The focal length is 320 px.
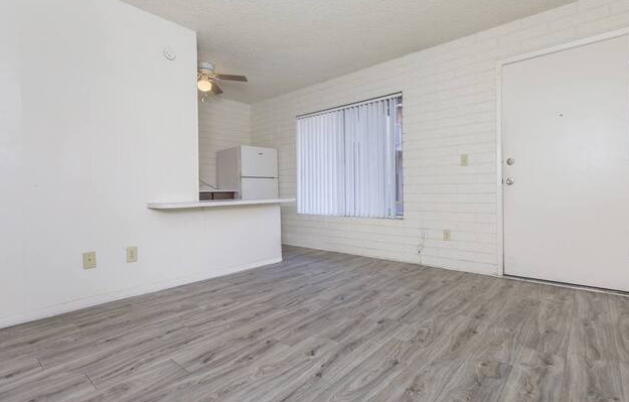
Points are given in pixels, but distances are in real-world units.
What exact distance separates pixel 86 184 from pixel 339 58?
9.53ft

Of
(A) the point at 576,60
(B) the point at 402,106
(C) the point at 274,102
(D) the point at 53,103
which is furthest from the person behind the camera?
(C) the point at 274,102

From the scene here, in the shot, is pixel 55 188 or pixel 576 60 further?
pixel 576 60

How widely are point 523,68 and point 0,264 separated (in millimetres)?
4377

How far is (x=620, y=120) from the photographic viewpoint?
2.60 m

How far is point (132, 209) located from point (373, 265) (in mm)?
2492

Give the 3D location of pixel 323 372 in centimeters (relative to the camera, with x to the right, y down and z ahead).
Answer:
(4, 81, 154)

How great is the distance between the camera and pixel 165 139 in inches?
115

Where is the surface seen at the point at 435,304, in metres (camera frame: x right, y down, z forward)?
(0.90, 0.77, 2.43)

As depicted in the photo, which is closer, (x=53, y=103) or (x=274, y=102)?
(x=53, y=103)

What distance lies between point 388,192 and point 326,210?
1047mm

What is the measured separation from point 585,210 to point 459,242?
1066mm

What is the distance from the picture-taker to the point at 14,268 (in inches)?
84.2

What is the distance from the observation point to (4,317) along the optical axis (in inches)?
82.5

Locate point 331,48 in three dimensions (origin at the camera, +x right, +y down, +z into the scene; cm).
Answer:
(19, -167, 356)

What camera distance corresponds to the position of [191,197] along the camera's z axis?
3123 millimetres

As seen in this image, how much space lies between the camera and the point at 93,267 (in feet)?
8.13

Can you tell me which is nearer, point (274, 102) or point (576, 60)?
point (576, 60)

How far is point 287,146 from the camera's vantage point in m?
5.18

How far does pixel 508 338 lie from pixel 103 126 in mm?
3158

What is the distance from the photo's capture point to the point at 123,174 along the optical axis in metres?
2.65

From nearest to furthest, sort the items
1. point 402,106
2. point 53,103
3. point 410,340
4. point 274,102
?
point 410,340 → point 53,103 → point 402,106 → point 274,102

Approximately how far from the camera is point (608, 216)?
2661 millimetres
